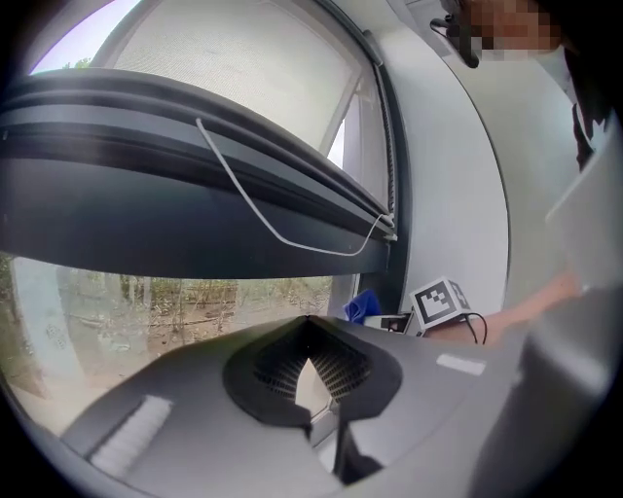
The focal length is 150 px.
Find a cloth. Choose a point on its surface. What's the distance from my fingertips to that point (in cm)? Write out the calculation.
Where the fingertips would meet: at (319, 314), depth: about 11.0 cm
Cloth: at (359, 307), depth: about 29.4 cm
Ahead = object depth - fingertip depth = 29.4 - 11.0 = 18.4 cm
Right of the fingertips: about 10.1 cm
Down from the fingertips: about 7.8 cm
Straight-line distance = sqrt(ahead^2 + right^2 + down^2) = sqrt(18.4^2 + 10.1^2 + 7.8^2) = 22.4 cm
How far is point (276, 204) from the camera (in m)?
0.126
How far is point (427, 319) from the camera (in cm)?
17.0
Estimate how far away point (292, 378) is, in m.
0.081
